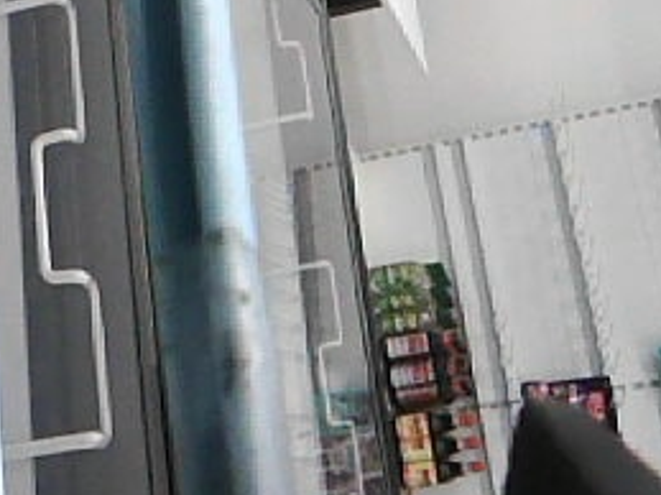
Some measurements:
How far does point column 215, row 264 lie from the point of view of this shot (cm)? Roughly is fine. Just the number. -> 12
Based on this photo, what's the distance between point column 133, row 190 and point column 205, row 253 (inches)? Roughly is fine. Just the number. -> 30
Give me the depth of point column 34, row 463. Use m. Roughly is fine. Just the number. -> 0.83
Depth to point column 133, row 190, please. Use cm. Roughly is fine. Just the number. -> 86
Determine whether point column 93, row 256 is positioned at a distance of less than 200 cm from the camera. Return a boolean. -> true
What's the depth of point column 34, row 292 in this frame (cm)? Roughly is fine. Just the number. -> 85
